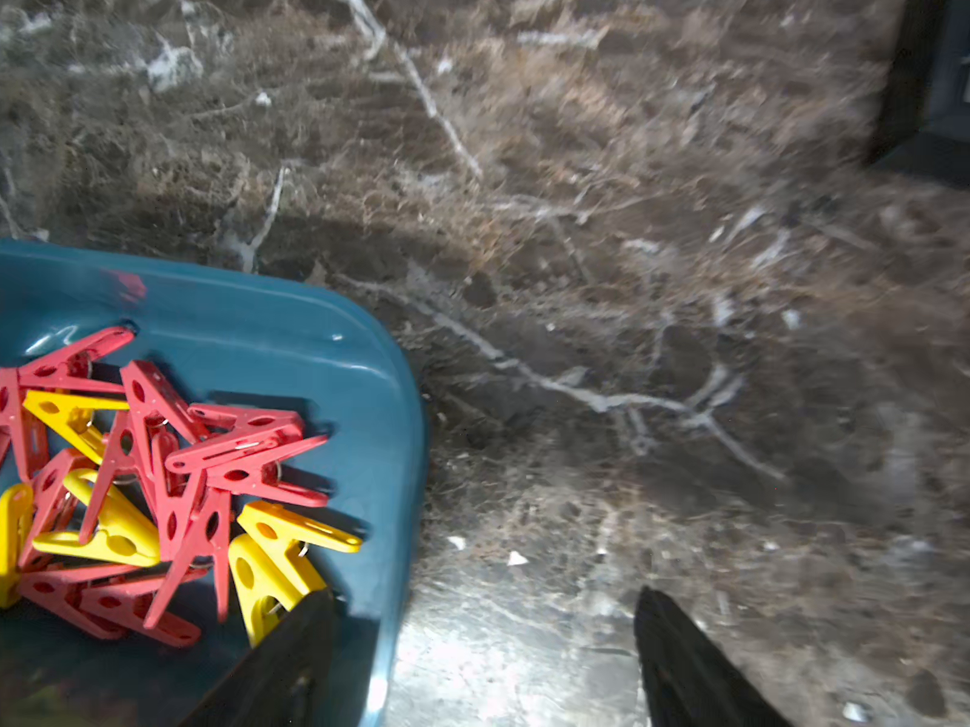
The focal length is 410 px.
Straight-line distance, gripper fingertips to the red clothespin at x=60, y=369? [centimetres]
24.0
